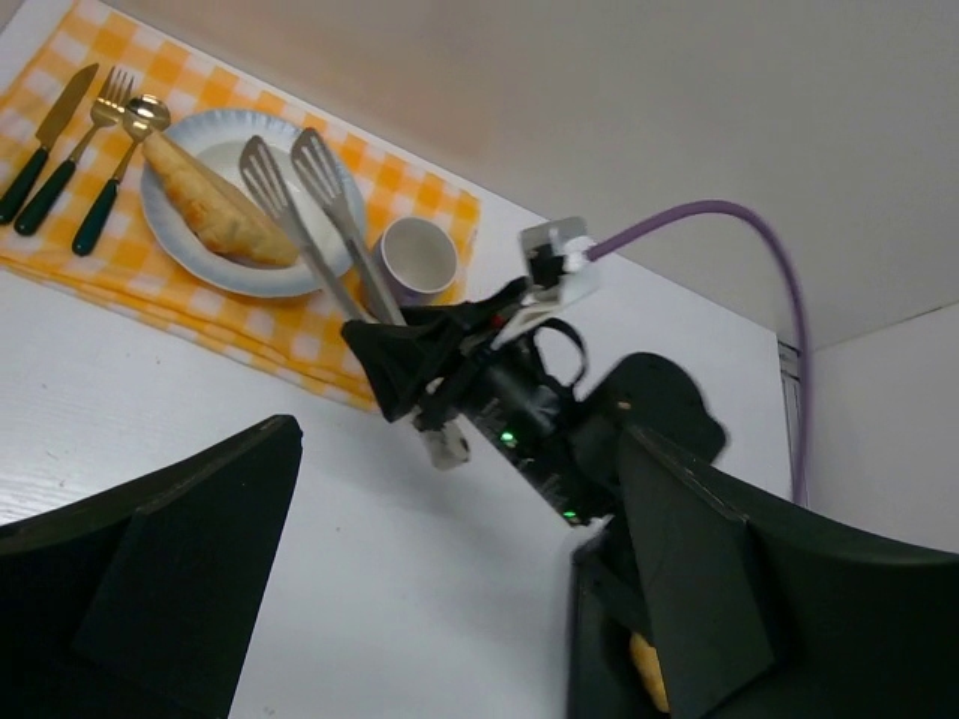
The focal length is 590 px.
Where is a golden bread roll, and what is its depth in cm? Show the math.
Pixel: (225, 220)
Edges: (191, 230), (234, 186)
Span in pixels = sqrt((234 - 191)^2 + (230 - 186)^2) = 62 px
Actual span: about 5.6 cm
Distance from the camera = focal length * actual span / span in pixels = 590 * 5.6 / 62 = 53.3 cm
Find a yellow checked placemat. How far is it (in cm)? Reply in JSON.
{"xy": [288, 337], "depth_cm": 56.9}
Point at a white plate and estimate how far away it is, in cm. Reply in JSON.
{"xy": [215, 135], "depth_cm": 57.2}
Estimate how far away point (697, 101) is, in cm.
60.9
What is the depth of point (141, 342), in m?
0.516
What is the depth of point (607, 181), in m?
0.732
